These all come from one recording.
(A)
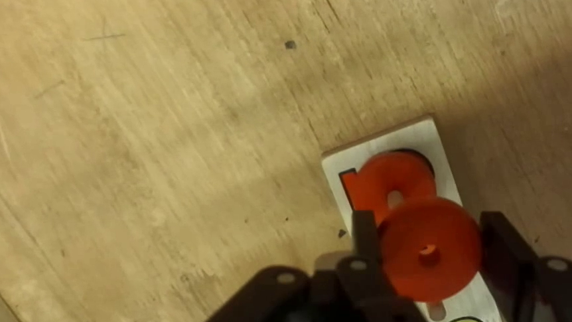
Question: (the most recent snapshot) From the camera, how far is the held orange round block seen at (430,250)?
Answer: 6.3 inches

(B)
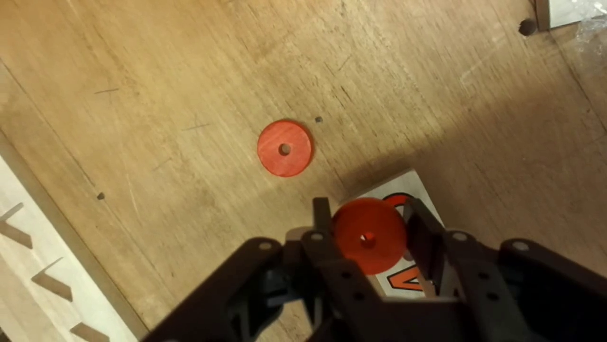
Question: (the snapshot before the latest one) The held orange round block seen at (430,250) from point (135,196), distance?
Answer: 6.0 inches

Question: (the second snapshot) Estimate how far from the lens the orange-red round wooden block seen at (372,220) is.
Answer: 6.2 inches

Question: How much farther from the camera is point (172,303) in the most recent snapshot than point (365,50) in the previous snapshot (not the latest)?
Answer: 2.0 inches

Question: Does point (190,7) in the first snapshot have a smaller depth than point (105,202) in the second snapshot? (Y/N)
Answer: Y

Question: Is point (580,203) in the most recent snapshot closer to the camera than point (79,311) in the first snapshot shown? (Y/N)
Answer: Y

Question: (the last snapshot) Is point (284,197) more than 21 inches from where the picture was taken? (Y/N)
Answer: N

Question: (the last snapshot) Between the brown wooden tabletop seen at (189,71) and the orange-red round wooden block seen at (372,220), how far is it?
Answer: 6.2 inches

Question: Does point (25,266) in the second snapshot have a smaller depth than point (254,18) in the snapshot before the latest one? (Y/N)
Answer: N

